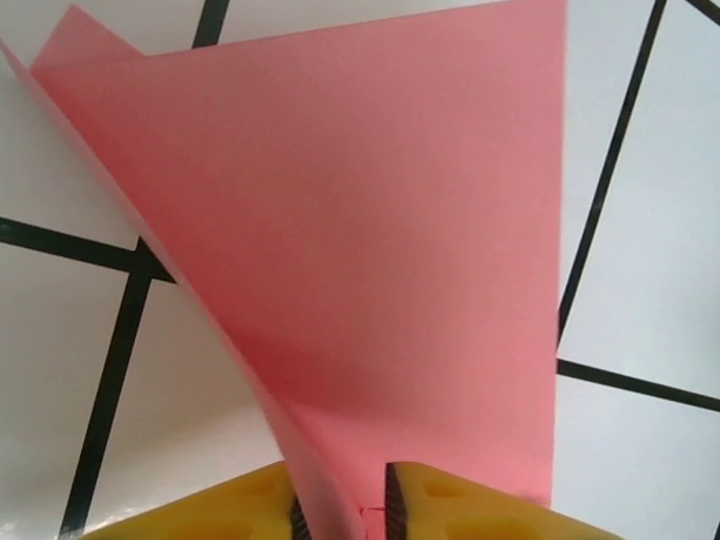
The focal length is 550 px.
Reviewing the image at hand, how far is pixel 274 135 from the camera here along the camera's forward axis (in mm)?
100

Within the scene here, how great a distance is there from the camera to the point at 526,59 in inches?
4.80

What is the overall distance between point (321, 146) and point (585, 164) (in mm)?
70

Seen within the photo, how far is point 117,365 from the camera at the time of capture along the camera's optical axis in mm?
95

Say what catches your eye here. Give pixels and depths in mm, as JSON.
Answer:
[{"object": "paper plane", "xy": [373, 256], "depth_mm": 111}]

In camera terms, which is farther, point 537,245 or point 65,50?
point 537,245

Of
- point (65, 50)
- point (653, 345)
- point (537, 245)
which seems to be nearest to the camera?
point (65, 50)

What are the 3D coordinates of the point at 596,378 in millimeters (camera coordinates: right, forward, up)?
(64, 148, -29)

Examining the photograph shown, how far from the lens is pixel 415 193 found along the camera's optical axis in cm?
11.3

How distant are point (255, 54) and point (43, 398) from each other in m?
0.071

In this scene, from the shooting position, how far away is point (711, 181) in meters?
0.156

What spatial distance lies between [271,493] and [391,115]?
0.239ft

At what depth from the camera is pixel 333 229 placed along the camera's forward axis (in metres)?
0.107

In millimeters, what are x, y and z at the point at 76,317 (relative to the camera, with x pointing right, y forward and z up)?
(-49, 92, -8)

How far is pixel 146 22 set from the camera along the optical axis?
0.090 m

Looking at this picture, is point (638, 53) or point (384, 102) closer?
point (384, 102)

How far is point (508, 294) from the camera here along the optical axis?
0.128 meters

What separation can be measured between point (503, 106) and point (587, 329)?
0.207 feet
